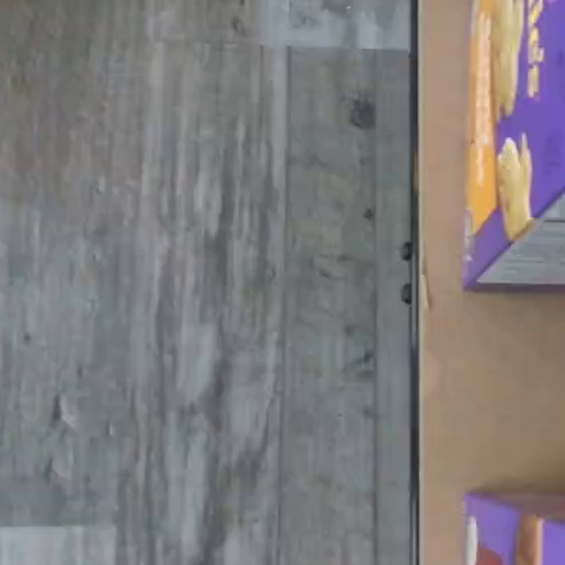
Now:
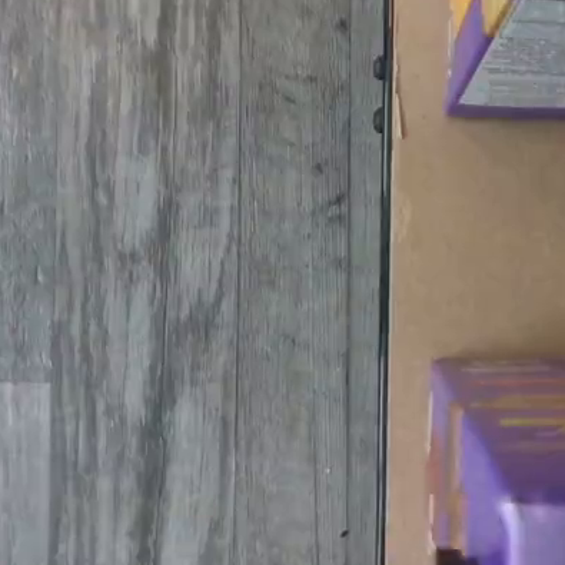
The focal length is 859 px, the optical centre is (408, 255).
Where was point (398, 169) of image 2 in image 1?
[426, 333]
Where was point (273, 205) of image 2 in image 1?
[312, 363]
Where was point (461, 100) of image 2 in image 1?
[478, 280]
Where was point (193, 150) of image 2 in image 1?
[245, 319]
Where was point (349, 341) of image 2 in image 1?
[377, 481]
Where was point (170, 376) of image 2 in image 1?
[222, 517]
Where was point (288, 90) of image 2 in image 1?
[325, 268]
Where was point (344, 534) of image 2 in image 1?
out of view
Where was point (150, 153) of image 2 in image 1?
[210, 322]
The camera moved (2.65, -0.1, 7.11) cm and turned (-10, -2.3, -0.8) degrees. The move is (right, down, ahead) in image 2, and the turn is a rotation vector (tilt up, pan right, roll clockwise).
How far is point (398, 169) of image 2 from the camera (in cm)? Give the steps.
Same point in image 1: (426, 333)
Lens distortion: small
Without the rotation = (426, 333) rotated by (10, 2.3, 0.8) degrees = (461, 183)
Parallax in x = 461 - 398 = 63 px
Pixels from centre = 461 - 408 = 53 px
Depth = (focal length * move right - pixels from centre * move ahead) / parallax = (859 * 2.65 - 53 * 7.11) / 63 = (2276.35 - 376.83) / 63 = 1899.52 / 63 = 30.2 cm
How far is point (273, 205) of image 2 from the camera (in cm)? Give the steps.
Same point in image 1: (312, 363)
Lens distortion: small
Without the rotation = (312, 363) rotated by (10, 2.3, 0.8) degrees = (347, 211)
Parallax in x = 347 - 273 = 74 px
Pixels from centre = 347 - 408 = -61 px
Depth = (focal length * move right - pixels from centre * move ahead) / parallax = (859 * 2.65 - (-61) * 7.11) / 74 = (2276.35 - (-433.71)) / 74 = 2710.06 / 74 = 36.6 cm
